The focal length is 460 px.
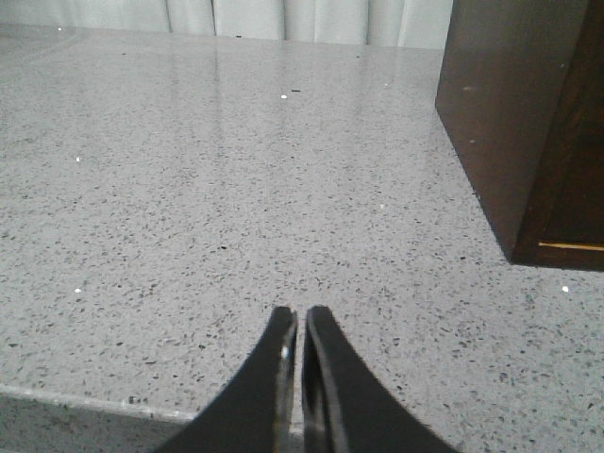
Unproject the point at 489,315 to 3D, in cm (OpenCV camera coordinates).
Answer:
(8.3, 4.8, 20.7)

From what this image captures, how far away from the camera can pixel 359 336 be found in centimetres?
19.5

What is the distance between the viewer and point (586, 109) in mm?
198

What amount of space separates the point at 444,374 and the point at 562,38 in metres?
0.151

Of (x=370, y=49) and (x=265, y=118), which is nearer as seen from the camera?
(x=265, y=118)

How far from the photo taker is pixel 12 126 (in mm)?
387

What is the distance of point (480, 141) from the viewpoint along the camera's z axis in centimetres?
30.4

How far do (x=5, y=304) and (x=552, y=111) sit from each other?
25.6 centimetres

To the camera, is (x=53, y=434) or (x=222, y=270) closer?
(x=53, y=434)

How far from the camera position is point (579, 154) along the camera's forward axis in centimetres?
20.7

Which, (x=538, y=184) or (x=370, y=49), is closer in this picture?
(x=538, y=184)

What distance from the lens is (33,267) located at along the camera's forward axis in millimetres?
231

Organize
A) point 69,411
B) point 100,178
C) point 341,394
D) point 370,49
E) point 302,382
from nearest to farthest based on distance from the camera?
point 341,394, point 302,382, point 69,411, point 100,178, point 370,49

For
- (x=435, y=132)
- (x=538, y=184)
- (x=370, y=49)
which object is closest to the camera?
(x=538, y=184)

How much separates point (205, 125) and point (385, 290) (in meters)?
0.246

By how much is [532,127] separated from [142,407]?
0.208 m

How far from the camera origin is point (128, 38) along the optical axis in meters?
0.703

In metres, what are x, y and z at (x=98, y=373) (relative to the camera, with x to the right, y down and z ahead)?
(-0.078, 0.063, 0.179)

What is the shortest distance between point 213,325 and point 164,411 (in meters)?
0.042

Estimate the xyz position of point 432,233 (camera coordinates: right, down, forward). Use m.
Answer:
(0.073, 0.015, 0.262)

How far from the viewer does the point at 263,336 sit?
0.309 ft

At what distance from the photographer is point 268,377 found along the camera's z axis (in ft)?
0.261

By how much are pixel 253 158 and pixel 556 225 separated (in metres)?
0.203
